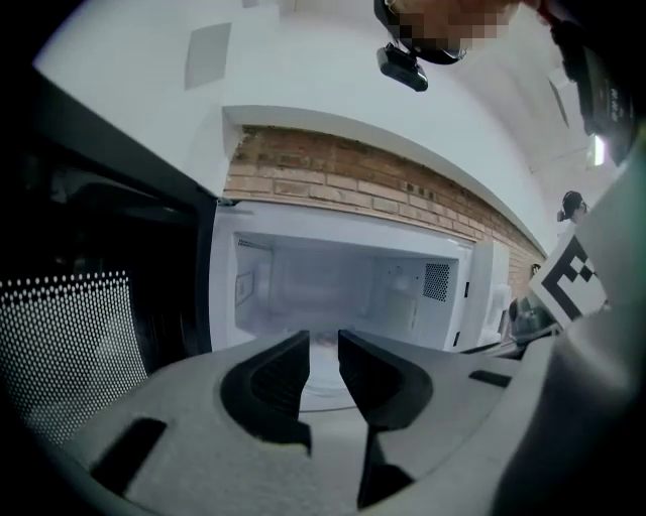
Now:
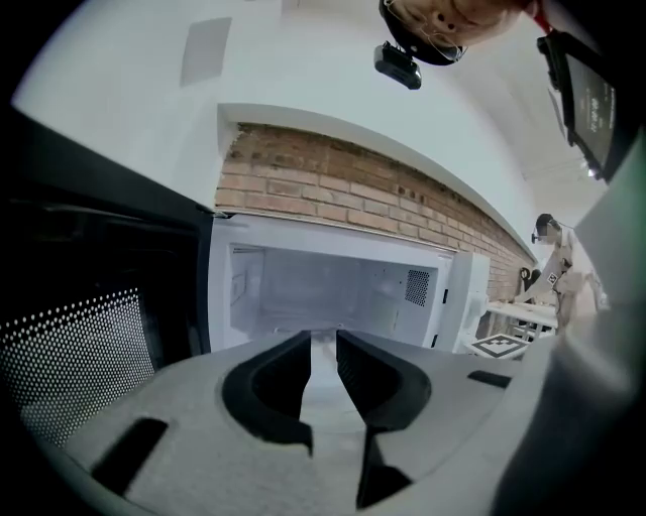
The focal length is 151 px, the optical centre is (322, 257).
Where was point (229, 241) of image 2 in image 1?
[233, 230]
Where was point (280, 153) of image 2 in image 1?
[285, 154]
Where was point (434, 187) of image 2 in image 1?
[443, 184]
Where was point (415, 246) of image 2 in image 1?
[433, 234]
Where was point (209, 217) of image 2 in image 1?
[212, 202]
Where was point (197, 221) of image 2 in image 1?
[197, 203]
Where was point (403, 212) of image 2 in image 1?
[412, 209]
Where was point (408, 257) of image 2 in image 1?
[427, 246]
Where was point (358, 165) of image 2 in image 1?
[365, 163]
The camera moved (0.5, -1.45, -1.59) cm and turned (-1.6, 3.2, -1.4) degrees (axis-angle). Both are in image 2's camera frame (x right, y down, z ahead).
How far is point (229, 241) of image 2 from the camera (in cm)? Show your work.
Match in image 1: (233, 230)
Lens distortion: too large to triangulate
Depth by eye ≈ 13.6 cm
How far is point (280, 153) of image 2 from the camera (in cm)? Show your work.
Match in image 1: (285, 154)
Lens distortion: too large to triangulate
Depth by eye ≈ 48.2 cm
